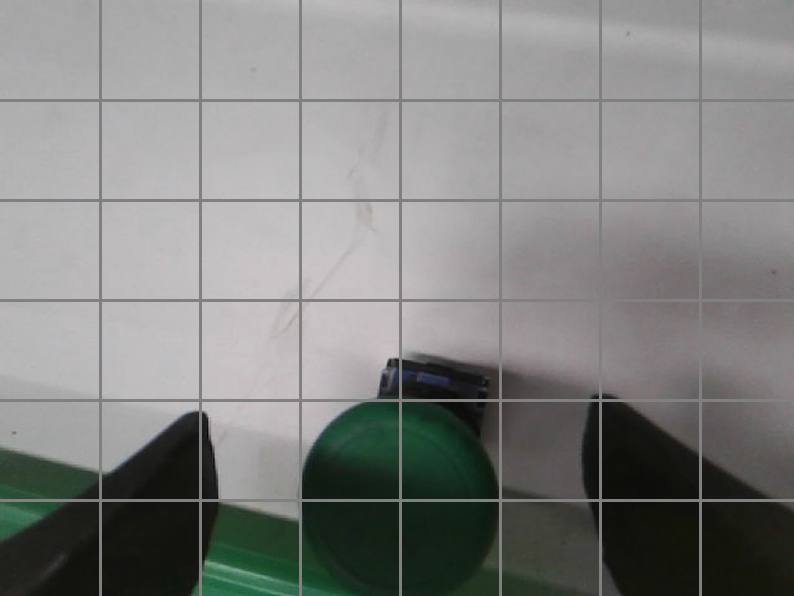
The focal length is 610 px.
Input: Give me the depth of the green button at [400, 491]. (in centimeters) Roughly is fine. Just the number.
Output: 12
